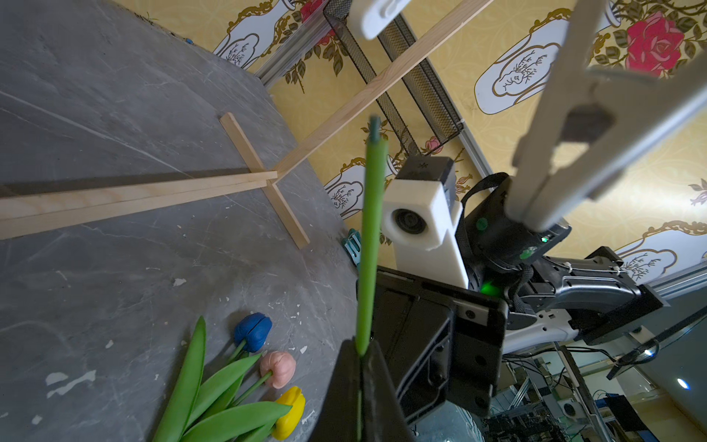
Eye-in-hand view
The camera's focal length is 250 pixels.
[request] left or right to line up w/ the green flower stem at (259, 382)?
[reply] left
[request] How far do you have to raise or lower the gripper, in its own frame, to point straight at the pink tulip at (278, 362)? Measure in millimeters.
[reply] down: 185
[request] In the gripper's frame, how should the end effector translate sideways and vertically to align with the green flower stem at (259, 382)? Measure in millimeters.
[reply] left: 108 / down: 195
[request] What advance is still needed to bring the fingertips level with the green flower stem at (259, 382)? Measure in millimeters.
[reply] 105
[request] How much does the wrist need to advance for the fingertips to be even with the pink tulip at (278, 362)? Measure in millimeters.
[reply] 120
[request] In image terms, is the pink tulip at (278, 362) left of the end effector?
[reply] yes
